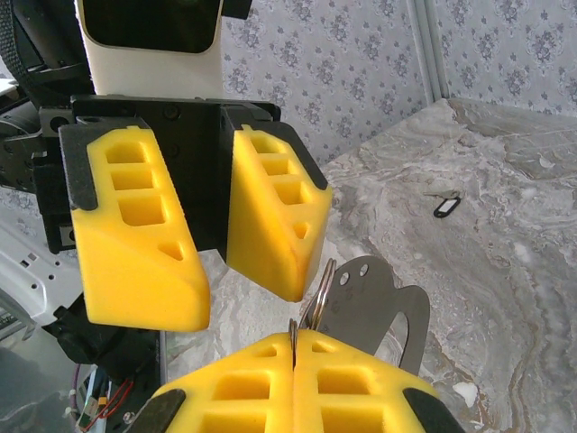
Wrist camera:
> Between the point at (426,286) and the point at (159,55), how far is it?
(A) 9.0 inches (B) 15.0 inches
(B)
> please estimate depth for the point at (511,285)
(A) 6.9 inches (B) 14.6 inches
(B)
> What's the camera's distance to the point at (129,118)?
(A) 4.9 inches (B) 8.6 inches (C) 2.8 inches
(A)
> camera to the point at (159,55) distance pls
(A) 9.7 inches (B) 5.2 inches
(B)
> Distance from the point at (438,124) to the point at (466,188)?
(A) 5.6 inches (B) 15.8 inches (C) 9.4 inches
(C)
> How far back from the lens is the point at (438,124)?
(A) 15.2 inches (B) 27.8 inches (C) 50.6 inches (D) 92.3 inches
(B)
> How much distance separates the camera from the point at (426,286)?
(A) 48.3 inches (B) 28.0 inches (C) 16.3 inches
(C)
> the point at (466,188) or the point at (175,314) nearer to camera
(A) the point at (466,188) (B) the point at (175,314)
(B)
